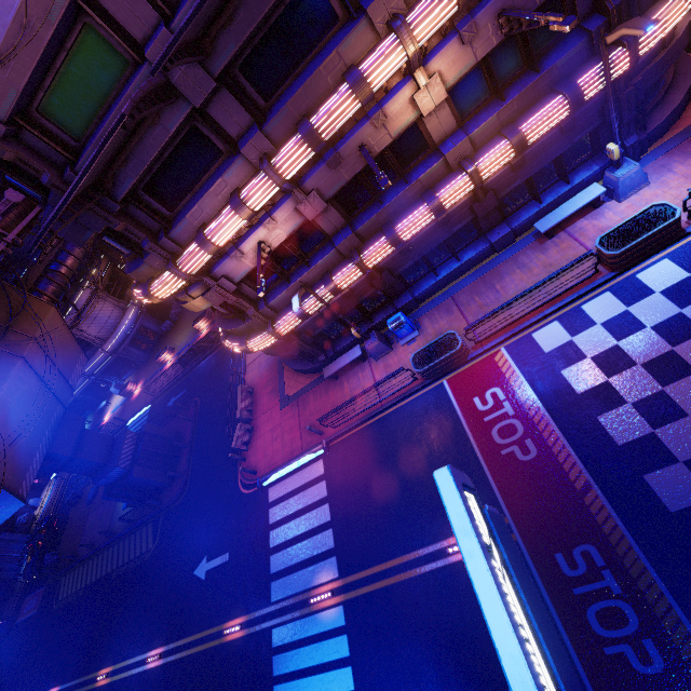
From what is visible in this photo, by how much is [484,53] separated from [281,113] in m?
6.26

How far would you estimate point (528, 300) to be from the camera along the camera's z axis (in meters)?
13.5

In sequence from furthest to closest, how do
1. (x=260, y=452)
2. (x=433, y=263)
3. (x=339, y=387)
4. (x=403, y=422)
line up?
(x=260, y=452)
(x=339, y=387)
(x=433, y=263)
(x=403, y=422)

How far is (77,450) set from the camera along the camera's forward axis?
70.2 feet

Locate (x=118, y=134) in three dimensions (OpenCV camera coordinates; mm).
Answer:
(-5684, -5279, 8641)

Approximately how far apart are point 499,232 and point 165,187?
13.2 metres

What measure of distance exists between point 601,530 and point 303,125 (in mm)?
13982

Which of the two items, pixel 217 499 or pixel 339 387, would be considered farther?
pixel 217 499

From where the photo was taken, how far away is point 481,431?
1251cm

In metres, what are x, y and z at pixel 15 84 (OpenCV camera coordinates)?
(-8.53, -6.74, 8.93)

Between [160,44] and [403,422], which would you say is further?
[403,422]

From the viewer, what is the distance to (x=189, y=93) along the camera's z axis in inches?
377

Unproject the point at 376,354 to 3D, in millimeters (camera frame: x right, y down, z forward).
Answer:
(1500, 447, 16844)

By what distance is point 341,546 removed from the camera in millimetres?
13859

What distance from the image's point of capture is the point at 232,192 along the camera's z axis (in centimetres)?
1164

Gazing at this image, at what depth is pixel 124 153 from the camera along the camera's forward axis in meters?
10.2

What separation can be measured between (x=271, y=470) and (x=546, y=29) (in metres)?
20.7

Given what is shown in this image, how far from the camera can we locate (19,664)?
85.7 ft

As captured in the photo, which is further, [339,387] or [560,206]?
[339,387]

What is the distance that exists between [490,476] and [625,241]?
902 cm

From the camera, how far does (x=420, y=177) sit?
41.1 ft

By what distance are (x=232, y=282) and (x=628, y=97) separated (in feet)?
50.8

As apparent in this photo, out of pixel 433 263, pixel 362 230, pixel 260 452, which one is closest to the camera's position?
pixel 362 230
